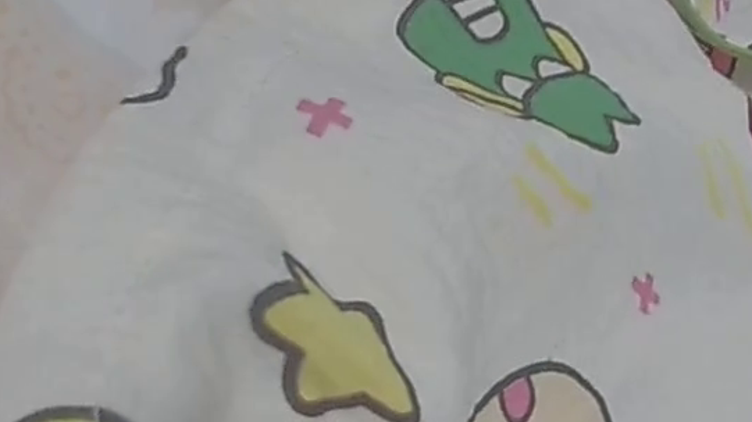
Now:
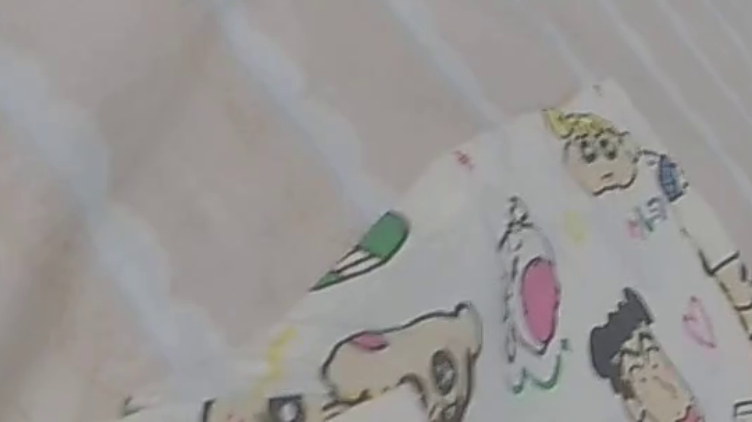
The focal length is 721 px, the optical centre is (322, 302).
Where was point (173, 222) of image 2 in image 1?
out of view
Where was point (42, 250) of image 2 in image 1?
out of view
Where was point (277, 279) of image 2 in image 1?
out of view
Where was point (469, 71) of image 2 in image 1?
out of view
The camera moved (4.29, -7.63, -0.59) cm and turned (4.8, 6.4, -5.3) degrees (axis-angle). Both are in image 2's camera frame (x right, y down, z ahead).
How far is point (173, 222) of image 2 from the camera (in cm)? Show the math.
In image 1: out of view, so can't triangulate
Depth by eye ~ 17.8 cm
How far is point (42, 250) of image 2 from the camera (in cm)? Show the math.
In image 1: out of view, so can't triangulate
Depth by eye ~ 15.6 cm
